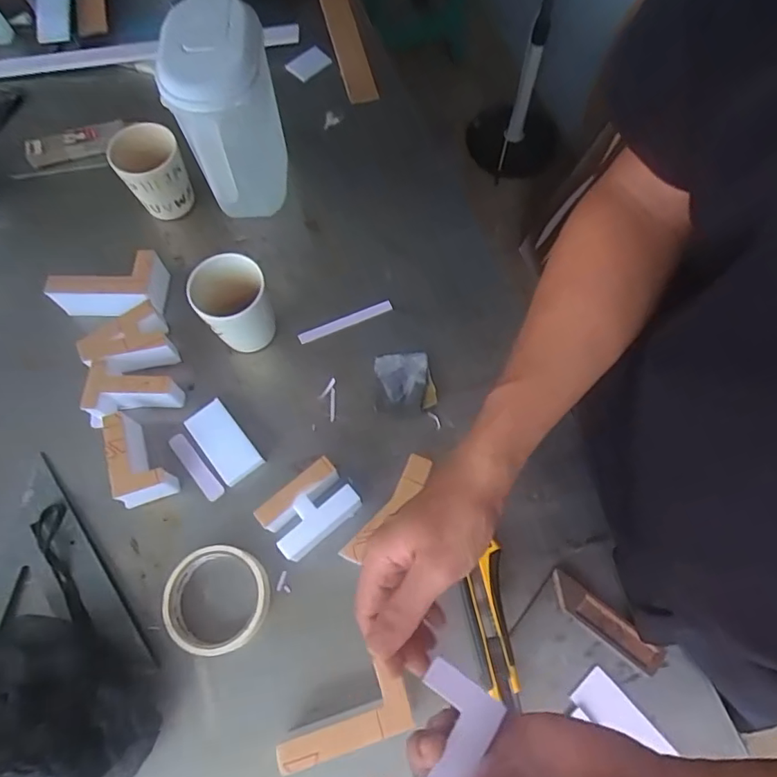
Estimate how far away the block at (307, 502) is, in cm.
50.7
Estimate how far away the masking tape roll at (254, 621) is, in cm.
48.7
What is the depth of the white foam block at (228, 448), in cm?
54.4
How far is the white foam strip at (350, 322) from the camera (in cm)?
59.9
